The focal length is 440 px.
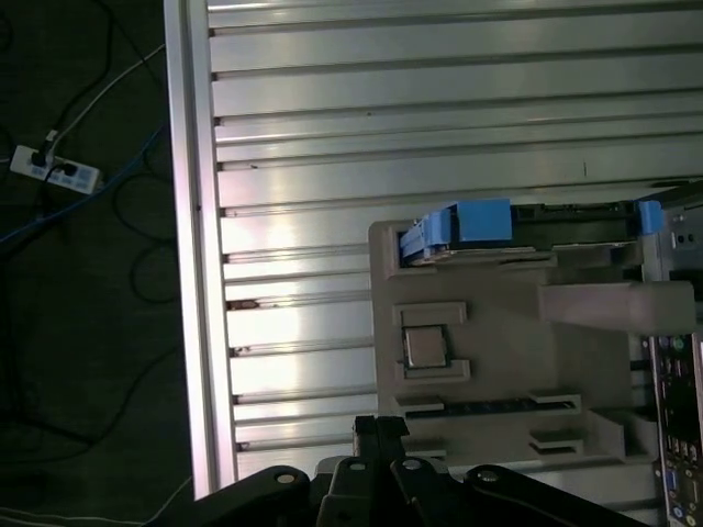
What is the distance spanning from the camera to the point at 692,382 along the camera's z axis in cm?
32.4

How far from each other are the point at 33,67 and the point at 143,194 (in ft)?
1.562

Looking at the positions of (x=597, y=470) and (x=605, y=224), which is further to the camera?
(x=597, y=470)

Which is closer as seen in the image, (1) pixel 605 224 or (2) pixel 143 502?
(1) pixel 605 224

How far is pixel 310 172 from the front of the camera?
37.7cm

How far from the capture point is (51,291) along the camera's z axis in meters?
1.172

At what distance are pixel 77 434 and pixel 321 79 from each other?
4.003ft

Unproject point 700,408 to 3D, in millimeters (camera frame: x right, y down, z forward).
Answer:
(258, 103, 317)

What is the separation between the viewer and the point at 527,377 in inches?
14.39

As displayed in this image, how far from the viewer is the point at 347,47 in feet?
1.253

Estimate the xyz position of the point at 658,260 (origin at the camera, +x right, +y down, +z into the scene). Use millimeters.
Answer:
(263, -7, 366)

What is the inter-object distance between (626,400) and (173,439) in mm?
1129

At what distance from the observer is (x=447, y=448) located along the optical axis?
14.22 inches

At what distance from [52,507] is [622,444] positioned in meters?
1.395

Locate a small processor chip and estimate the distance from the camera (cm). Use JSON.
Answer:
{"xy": [423, 345], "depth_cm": 35.6}

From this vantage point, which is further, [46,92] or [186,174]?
[46,92]

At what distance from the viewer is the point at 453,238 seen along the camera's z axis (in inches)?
8.58

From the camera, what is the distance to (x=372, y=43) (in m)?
0.383
